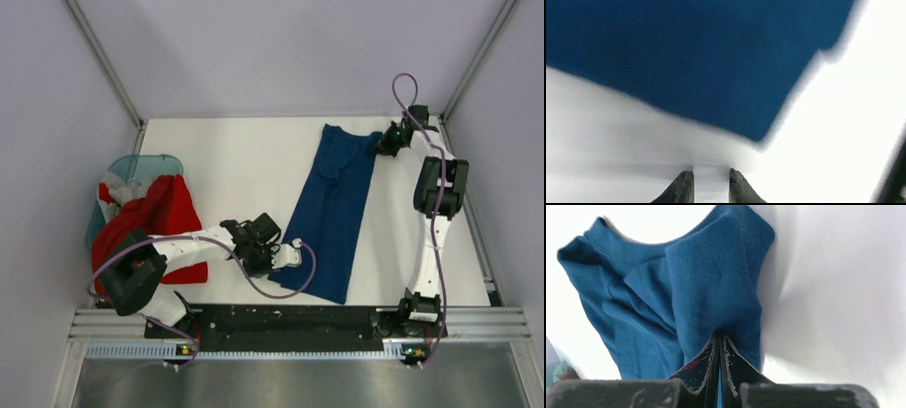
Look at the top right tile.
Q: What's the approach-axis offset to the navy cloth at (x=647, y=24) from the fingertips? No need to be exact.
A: Approx. 2 cm
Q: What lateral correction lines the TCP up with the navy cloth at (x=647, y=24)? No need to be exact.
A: Left: 2 cm
